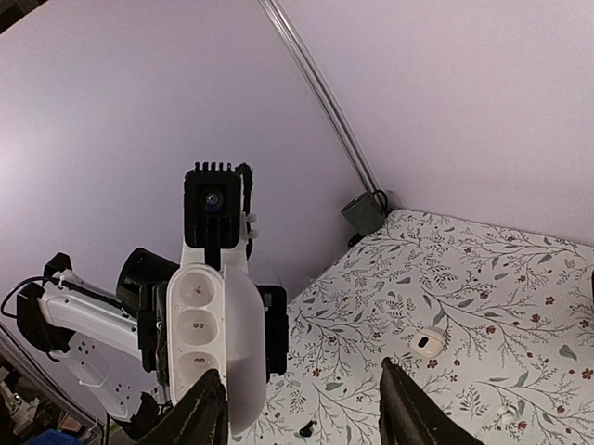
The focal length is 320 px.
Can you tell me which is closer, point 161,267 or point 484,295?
point 161,267

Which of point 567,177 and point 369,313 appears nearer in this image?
point 567,177

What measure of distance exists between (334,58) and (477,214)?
0.476 meters

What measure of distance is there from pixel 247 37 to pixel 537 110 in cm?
63.7

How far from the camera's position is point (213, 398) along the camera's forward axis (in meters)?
0.081

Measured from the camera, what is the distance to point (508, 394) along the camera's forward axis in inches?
12.07

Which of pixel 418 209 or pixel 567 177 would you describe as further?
pixel 418 209

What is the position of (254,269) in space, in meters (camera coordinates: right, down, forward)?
(-0.107, 0.120, 0.772)

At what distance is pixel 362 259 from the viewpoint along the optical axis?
744mm

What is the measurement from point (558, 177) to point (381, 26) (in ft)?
1.351

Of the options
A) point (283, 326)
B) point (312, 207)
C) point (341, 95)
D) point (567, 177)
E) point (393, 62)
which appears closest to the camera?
point (283, 326)

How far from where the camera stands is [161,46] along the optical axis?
0.585 metres

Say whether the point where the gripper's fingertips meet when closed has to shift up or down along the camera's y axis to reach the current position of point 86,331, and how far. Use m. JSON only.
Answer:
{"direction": "down", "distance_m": 0.076}

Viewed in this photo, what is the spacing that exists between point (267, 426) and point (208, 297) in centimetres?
48.3

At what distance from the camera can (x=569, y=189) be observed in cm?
38.2

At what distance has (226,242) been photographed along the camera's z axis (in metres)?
0.202

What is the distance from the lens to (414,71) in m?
0.520

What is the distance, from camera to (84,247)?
0.579 m

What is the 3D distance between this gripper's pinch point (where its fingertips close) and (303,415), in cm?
44.9

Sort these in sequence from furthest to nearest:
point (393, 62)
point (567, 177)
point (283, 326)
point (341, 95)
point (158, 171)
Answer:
point (341, 95) > point (158, 171) > point (393, 62) > point (567, 177) > point (283, 326)

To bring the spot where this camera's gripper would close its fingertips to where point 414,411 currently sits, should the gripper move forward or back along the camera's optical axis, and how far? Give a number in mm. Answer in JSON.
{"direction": "back", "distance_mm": 29}

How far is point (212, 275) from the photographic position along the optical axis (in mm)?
110

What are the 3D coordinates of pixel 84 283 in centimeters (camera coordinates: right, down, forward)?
(-26.2, 7.7, 32.3)

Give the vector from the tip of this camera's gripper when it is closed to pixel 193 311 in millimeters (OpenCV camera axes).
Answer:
(-39, -20, 13)

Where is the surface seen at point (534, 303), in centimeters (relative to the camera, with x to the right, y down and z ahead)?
(36.8, 12.9, 38.7)

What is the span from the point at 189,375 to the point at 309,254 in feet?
2.429

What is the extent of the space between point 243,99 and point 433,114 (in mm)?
423
